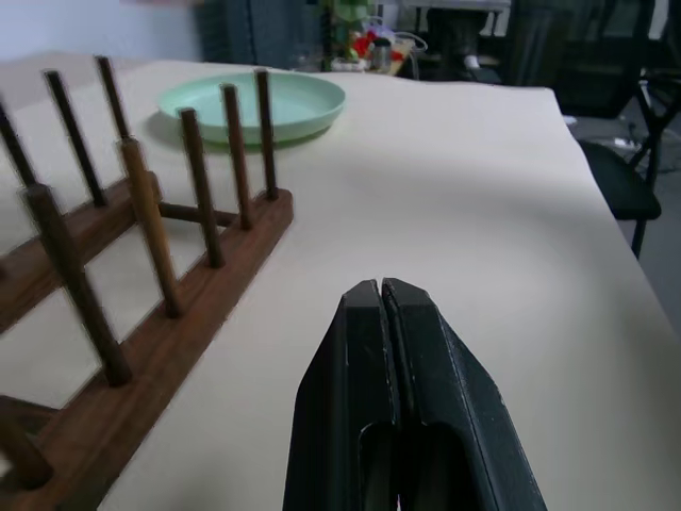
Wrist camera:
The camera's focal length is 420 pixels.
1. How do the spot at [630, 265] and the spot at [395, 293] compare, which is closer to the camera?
spot at [395, 293]
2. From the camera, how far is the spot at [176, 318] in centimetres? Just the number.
18.3
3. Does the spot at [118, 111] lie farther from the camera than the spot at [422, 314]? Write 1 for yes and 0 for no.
1
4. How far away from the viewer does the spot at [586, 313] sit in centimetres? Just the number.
22.0
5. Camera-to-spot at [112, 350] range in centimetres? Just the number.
14.7
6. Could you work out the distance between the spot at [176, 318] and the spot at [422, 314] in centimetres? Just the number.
13.7
